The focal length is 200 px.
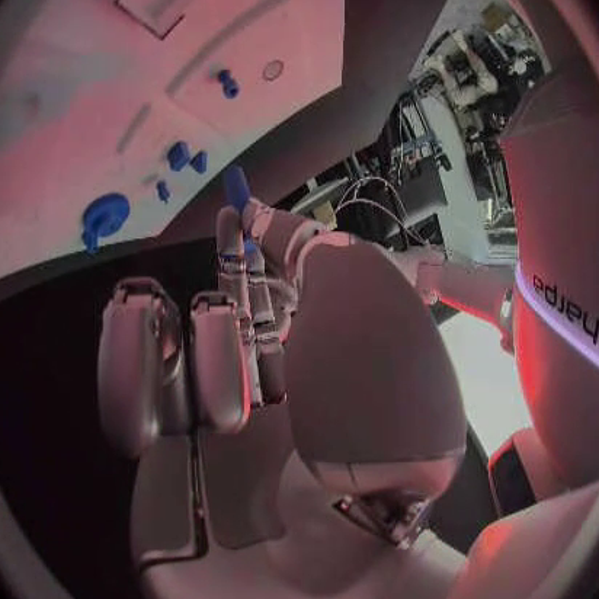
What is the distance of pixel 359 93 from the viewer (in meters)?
0.25

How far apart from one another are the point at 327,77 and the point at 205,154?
0.577ft

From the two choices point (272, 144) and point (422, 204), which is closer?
point (272, 144)

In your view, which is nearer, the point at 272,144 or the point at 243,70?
the point at 243,70

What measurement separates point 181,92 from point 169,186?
0.14m

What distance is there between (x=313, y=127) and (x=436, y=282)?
0.39 m

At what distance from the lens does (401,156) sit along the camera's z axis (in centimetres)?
112.6

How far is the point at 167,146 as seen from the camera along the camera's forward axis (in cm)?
15.0

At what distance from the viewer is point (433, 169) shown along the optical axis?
3.715 ft

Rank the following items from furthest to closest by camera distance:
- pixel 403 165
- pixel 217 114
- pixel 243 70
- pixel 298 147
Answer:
pixel 403 165 > pixel 298 147 > pixel 217 114 > pixel 243 70

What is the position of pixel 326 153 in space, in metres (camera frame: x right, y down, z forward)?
(0.073, -0.311, 0.462)

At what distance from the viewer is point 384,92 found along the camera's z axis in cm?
26.9

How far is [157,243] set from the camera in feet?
1.23

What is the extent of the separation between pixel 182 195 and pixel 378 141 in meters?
0.65

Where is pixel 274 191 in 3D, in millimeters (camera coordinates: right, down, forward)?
(-75, -256, 540)

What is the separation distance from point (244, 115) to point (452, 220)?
310.0 cm

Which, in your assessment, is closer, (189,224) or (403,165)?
(189,224)

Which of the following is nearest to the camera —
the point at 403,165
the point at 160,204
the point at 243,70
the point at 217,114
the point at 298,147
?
the point at 243,70

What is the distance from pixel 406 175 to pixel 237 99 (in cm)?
148.4

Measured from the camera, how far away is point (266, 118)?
21.3 cm

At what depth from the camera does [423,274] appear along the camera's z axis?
0.42 meters

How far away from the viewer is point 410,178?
121.1 cm

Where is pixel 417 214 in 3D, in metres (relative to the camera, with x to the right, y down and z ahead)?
(0.898, -0.505, 1.266)
